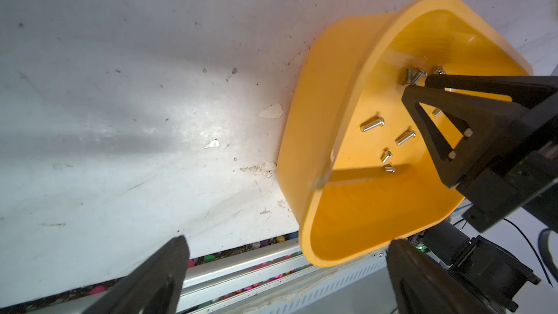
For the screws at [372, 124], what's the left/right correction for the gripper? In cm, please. 8.0 cm right
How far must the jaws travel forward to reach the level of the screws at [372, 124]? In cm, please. 12.3 cm
